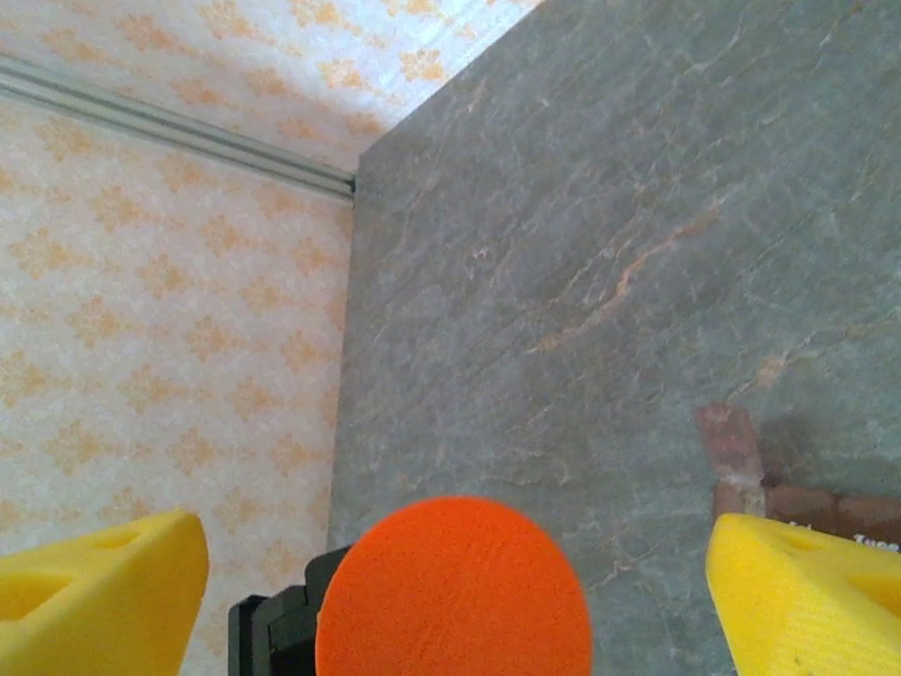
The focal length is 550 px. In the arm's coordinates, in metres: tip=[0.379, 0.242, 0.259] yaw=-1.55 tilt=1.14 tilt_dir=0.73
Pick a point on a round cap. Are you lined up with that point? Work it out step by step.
Round cap: pixel (451, 592)
Where the gripper would land if lowered straight down: (555, 536)
Gap right in the picture ≈ -0.011 m
Gap up in the picture ≈ -0.010 m
Picture right, in the arm's axes = (cos(yaw), sin(yaw)) = (cos(-1.55), sin(-1.55)) = (0.021, -1.000)
Picture up, in the arm's axes = (-sin(yaw), cos(yaw)) = (1.000, 0.021)
Move = gap right × picture right + gap up × picture up = -0.011 × (0.021, -1.000) + (-0.010) × (1.000, 0.021) = (-0.010, 0.011) m
Goal = tip + move = (0.379, 0.242) + (-0.010, 0.011) = (0.369, 0.253) m
Distance to move = √((-0.010)² + 0.011²) = 0.015 m
Lined up (within 0.02 m)? 0.015 < 0.02, so yes
